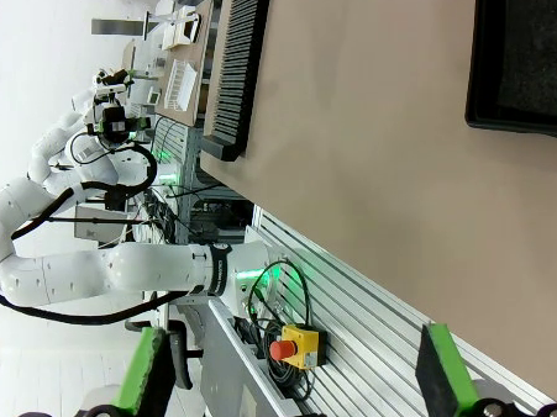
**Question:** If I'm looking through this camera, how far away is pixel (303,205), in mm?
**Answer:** Roughly 657 mm

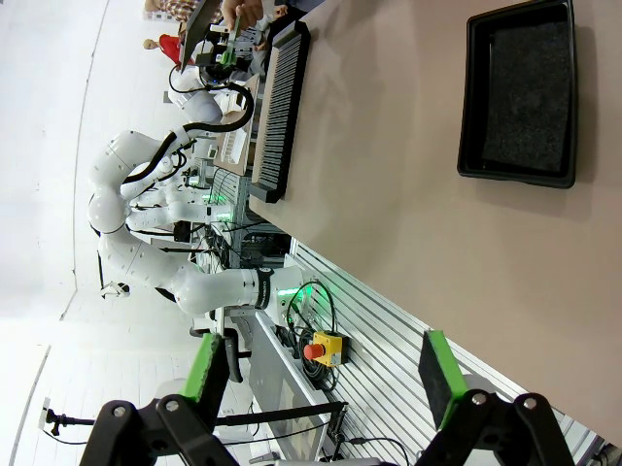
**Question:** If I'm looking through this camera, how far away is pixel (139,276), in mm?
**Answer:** Roughly 860 mm

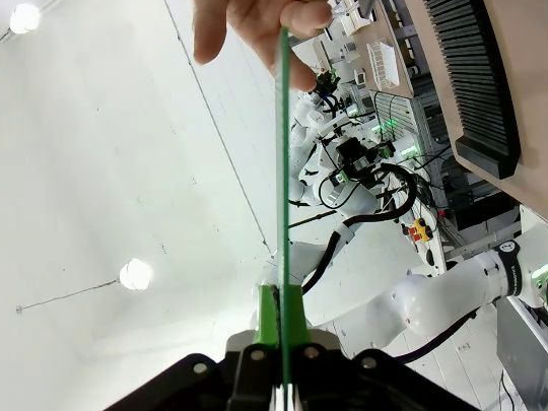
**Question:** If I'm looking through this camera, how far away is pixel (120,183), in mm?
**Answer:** Roughly 5040 mm

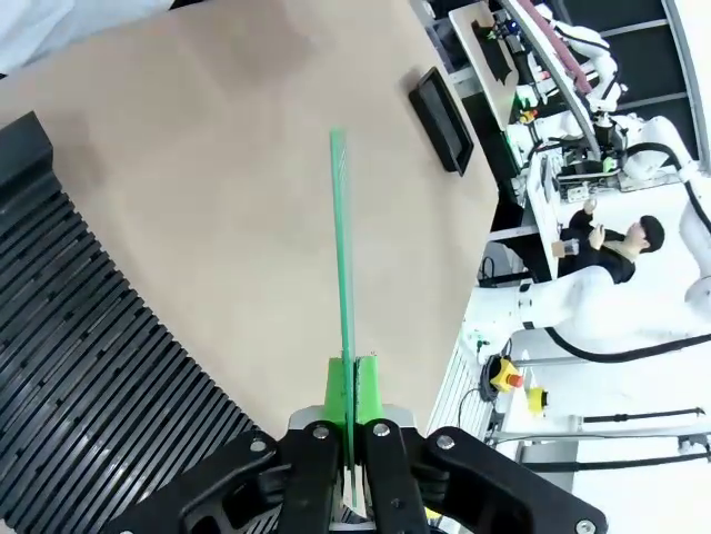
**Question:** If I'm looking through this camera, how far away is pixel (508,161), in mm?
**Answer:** Roughly 1751 mm

